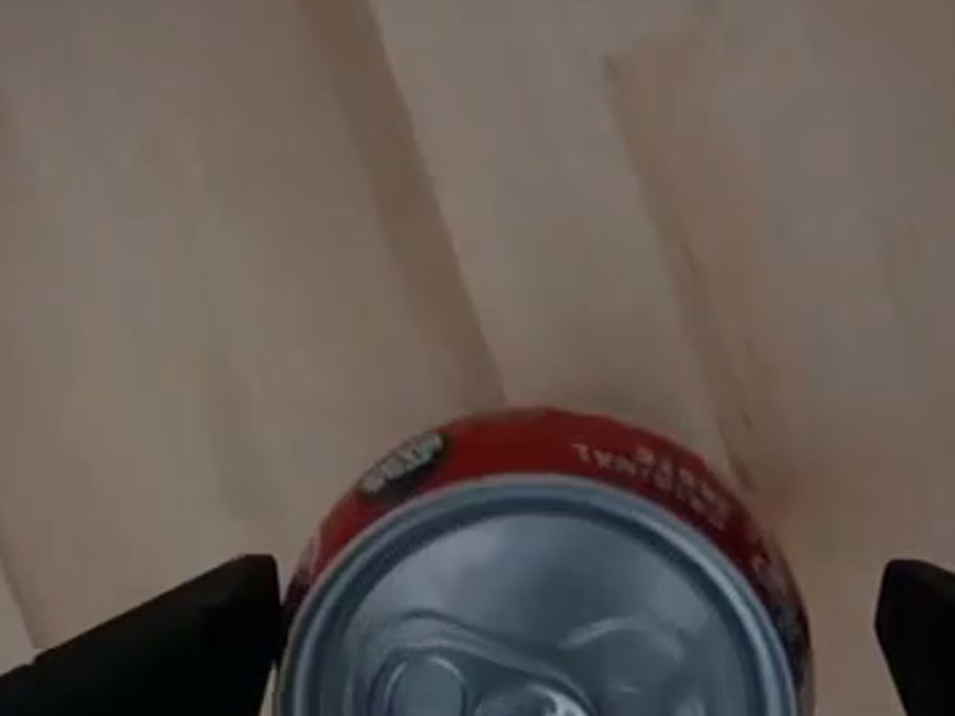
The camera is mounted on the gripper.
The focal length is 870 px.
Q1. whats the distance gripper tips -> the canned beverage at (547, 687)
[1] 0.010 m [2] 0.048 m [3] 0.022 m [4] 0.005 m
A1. [3]

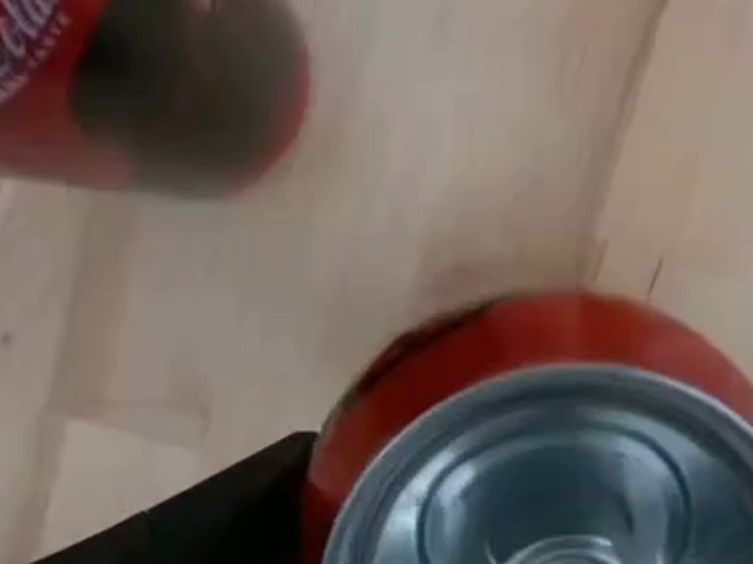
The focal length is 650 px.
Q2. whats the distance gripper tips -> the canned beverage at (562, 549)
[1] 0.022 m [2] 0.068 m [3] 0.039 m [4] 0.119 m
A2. [3]

